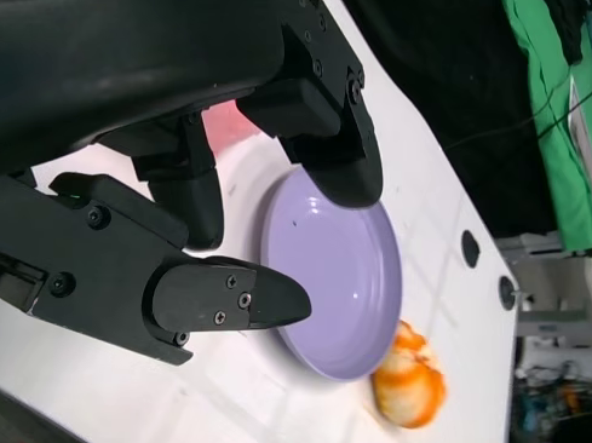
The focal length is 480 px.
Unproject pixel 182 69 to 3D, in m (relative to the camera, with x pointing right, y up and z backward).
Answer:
(-0.017, 0.022, -0.069)

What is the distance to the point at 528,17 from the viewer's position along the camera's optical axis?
81.4cm

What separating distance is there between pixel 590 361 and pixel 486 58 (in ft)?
6.890

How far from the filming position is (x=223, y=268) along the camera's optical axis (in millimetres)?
115

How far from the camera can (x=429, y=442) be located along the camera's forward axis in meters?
0.548

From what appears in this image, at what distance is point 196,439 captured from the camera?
12.75 inches

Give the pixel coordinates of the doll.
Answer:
(231, 127)

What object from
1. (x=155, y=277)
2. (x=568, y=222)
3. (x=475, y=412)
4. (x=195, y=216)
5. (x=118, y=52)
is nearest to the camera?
(x=118, y=52)

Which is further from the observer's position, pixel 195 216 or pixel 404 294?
pixel 404 294

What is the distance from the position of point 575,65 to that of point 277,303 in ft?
3.928

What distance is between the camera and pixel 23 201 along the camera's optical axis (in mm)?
75

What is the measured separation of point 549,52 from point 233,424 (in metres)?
0.889

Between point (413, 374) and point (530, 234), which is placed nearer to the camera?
point (413, 374)

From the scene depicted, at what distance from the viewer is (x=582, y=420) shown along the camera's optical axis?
7.955ft

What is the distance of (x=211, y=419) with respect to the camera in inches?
13.18

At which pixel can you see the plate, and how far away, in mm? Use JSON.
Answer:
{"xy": [340, 278], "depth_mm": 469}

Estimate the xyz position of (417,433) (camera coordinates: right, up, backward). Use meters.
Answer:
(0.131, -0.231, -0.531)

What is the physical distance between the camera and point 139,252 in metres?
0.095
